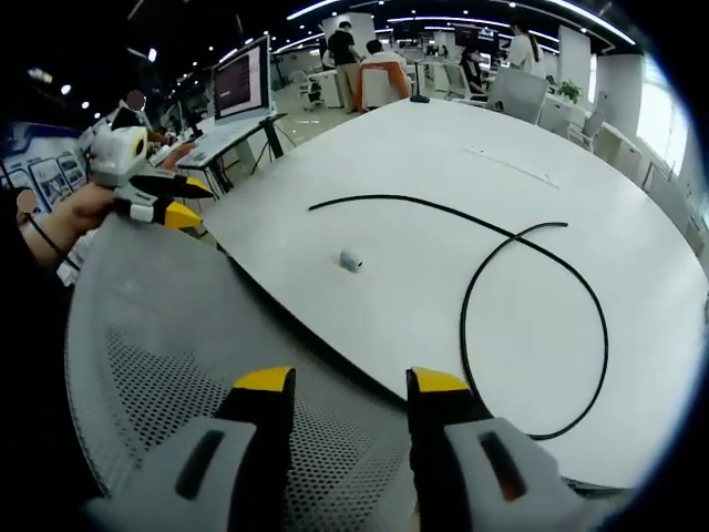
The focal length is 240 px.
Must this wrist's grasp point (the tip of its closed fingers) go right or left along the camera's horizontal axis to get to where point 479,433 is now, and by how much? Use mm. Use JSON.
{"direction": "right", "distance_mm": 31}

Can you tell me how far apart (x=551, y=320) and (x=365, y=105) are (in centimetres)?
312.9

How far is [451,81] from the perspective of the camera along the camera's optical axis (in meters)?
1.949

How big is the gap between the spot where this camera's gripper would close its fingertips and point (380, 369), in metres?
0.125

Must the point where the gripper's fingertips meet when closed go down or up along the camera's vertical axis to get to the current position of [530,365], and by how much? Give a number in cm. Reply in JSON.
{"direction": "down", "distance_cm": 5.2}

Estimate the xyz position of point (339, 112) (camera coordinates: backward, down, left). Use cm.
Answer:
(-361.8, -287.7, 28.3)

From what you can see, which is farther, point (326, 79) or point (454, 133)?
point (326, 79)

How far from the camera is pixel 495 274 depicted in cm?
28.6

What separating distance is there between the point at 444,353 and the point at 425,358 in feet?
0.075

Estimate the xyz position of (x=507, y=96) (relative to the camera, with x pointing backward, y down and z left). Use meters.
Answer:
(-0.933, -1.086, -0.968)

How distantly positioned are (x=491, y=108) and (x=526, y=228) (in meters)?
1.359

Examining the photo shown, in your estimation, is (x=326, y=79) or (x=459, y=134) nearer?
(x=459, y=134)

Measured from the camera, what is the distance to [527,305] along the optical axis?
24.7 cm

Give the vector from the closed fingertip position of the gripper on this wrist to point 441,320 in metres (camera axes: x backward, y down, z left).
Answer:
(-0.136, 0.001, -0.099)

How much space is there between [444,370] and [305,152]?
0.653 metres

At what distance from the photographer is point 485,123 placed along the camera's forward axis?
664 millimetres

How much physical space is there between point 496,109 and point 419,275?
4.920 ft

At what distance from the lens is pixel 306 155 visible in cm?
60.6

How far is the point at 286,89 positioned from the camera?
419.5 cm

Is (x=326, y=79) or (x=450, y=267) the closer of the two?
(x=450, y=267)

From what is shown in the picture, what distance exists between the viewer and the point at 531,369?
19.8 centimetres

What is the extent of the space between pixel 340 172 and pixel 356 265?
0.927ft

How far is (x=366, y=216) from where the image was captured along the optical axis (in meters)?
0.395

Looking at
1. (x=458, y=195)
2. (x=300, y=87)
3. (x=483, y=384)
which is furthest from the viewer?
(x=300, y=87)

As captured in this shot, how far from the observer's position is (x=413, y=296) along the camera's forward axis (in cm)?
28.8

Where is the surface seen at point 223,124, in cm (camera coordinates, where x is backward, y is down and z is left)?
(-60.6, -50.2, 45.9)

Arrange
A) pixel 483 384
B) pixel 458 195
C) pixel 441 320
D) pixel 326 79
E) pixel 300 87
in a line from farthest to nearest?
pixel 300 87, pixel 326 79, pixel 458 195, pixel 441 320, pixel 483 384
